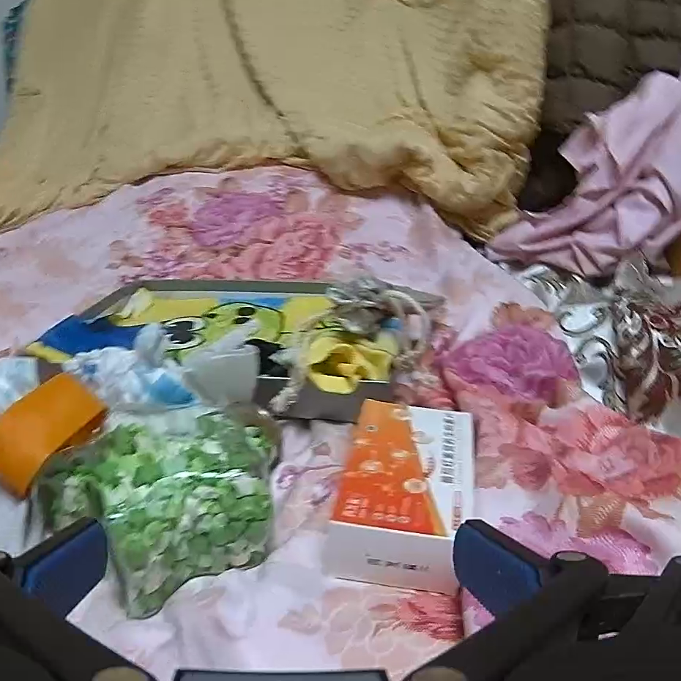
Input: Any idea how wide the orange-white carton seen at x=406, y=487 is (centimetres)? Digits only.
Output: 7.5
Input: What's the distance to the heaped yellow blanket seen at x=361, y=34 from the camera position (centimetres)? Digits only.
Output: 90.2
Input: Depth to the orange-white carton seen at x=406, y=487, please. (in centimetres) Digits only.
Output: 29.7
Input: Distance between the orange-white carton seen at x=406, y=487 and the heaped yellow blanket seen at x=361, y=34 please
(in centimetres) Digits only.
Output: 97.9
